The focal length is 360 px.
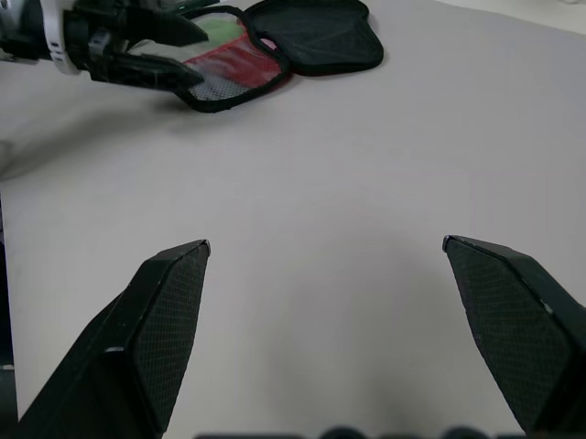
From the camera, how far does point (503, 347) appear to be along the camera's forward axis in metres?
0.076

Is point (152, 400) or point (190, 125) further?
point (190, 125)

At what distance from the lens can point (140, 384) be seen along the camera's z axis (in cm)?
6.1

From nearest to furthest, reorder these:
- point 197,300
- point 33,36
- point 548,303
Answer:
point 548,303 → point 197,300 → point 33,36

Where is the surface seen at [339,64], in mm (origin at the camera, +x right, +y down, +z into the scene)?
(53, -163, 379)

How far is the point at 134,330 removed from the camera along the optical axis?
0.061m

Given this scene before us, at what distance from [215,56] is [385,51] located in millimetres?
200

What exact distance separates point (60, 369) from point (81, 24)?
0.323 meters

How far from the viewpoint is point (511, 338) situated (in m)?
0.073

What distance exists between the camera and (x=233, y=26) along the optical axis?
46.4 cm

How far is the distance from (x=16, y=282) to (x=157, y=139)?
174 mm

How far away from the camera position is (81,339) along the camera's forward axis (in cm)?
6.1

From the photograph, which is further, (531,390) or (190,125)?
(190,125)

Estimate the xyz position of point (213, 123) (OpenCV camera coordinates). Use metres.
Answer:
(-0.076, -0.098, 0.367)

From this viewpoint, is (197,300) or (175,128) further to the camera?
(175,128)

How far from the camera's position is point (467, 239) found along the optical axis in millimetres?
99

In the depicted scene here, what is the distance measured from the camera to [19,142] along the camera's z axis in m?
0.376

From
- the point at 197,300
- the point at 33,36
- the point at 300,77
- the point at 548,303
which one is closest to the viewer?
the point at 548,303

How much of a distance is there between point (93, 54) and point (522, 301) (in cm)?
33.9

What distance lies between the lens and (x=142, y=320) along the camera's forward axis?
6.3 cm

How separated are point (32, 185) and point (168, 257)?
0.329 meters

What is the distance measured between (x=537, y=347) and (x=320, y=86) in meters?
0.370

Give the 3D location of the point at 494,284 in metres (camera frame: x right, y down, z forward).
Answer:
(0.045, 0.014, 0.079)
